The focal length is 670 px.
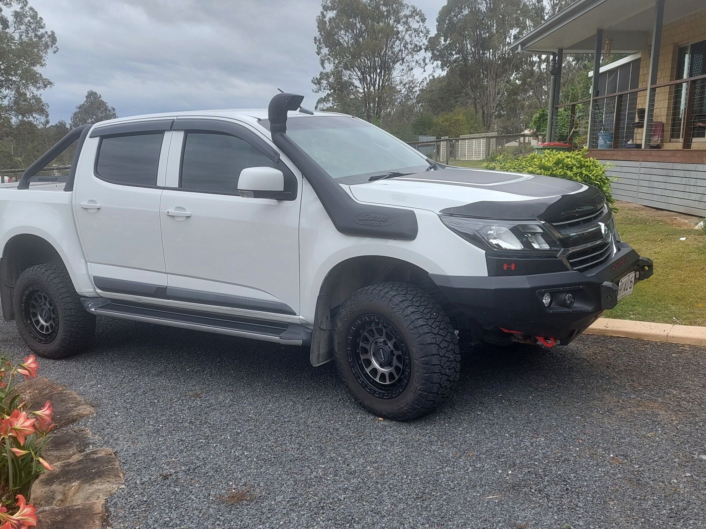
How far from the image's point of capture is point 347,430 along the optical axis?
367 cm

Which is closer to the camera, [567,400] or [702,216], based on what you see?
[567,400]

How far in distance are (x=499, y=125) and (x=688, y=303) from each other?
42.0 m

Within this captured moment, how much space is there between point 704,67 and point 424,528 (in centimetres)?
1458

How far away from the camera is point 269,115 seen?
13.3 ft

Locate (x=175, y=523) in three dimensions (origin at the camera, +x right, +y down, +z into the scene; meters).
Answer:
(-0.75, 1.09, 2.76)

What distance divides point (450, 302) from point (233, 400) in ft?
5.12

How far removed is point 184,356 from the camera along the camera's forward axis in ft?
16.8

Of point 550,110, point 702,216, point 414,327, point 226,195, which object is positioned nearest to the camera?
point 414,327

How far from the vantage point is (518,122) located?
150 ft

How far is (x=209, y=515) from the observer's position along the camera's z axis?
9.28 ft

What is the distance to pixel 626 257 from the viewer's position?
4052mm

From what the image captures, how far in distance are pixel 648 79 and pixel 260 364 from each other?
529 inches

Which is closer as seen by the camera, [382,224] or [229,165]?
[382,224]

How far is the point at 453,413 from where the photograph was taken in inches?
152

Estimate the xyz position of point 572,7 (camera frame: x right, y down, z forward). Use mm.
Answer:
(4239, -4990, 13193)

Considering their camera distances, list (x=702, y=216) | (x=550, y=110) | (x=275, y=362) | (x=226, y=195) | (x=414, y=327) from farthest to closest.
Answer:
1. (x=550, y=110)
2. (x=702, y=216)
3. (x=275, y=362)
4. (x=226, y=195)
5. (x=414, y=327)

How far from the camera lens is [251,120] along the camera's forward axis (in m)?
4.23

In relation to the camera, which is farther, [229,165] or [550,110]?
[550,110]

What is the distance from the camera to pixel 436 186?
3.86m

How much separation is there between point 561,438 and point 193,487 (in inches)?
74.3

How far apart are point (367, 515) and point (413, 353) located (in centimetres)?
96

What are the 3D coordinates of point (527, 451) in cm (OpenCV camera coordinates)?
(87, 94, 338)
